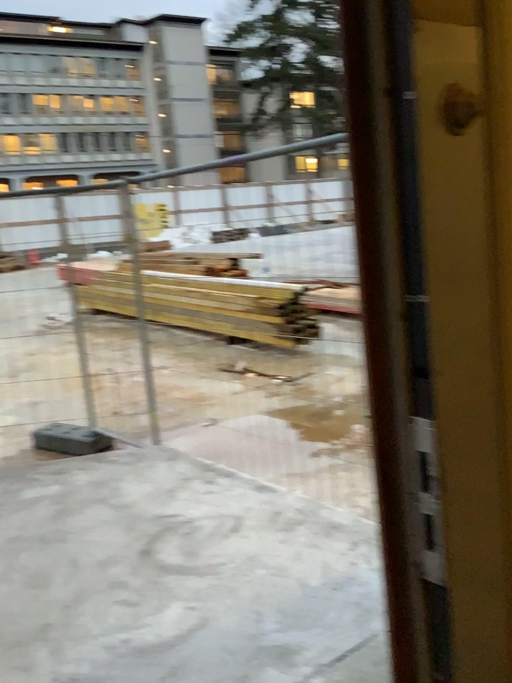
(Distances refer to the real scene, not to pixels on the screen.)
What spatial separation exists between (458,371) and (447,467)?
130 mm

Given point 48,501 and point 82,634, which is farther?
point 48,501

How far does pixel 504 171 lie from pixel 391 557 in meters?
0.55

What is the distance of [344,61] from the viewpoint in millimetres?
840

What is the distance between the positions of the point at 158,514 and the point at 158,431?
1178 mm

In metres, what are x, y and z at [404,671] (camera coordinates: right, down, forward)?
(0.21, 0.46, 1.00)

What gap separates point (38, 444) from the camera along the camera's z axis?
15.2ft

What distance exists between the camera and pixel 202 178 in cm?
367

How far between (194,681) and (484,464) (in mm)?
1568

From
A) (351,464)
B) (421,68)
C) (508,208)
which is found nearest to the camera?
(421,68)

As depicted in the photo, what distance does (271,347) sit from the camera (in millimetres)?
3557

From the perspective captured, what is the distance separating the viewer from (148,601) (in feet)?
8.73

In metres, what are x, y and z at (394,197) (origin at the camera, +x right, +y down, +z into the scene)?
(0.17, -0.17, 0.85)

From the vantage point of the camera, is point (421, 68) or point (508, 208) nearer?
point (421, 68)

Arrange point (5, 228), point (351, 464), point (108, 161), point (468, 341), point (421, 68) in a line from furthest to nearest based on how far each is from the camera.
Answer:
point (5, 228)
point (108, 161)
point (351, 464)
point (468, 341)
point (421, 68)

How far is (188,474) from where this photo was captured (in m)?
4.00

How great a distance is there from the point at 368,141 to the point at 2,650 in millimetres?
2318

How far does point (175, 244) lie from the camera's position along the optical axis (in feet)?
13.0

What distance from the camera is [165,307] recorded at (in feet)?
13.7

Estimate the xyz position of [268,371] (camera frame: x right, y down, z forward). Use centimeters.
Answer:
(6, 15, 358)

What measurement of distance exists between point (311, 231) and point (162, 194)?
3.95 ft

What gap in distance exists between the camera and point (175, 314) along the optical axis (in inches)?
163

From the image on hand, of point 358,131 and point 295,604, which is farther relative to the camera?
point 295,604
